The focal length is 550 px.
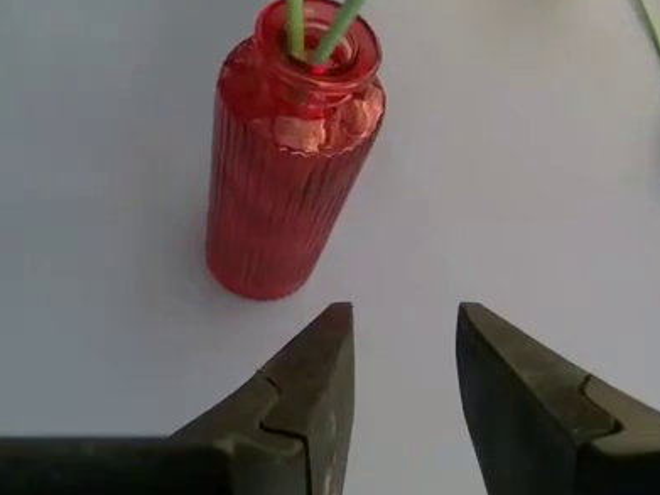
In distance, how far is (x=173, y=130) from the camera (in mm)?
278

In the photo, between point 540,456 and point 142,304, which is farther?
point 142,304

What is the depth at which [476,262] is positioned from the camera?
0.934 feet

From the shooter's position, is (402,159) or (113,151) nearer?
(113,151)

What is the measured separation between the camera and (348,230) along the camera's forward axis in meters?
0.276

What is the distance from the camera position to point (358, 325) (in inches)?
10.00

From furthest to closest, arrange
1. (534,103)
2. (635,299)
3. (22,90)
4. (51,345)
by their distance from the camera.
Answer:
(534,103), (635,299), (22,90), (51,345)

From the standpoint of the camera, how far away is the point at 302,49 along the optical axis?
0.470ft

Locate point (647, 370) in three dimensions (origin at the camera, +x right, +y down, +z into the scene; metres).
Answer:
(0.167, 0.065, 0.279)

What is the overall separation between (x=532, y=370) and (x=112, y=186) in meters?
0.228

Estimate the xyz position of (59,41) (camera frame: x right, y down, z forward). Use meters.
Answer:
(-0.140, -0.107, 0.286)

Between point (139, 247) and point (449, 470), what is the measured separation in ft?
0.549

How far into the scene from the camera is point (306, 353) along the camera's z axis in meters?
0.081

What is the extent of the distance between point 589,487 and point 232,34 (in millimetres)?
311

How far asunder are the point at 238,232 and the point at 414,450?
121 mm

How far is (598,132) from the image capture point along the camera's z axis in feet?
1.163

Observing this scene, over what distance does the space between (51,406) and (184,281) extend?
7.0cm

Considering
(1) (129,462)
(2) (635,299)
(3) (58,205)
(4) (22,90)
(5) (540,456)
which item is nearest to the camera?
(1) (129,462)

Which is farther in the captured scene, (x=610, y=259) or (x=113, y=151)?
(x=610, y=259)

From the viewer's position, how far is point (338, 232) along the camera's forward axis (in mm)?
274

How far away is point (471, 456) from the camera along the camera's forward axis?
0.783 ft

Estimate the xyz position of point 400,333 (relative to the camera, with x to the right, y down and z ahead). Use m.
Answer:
(0.034, 0.040, 0.257)

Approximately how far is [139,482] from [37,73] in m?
0.292
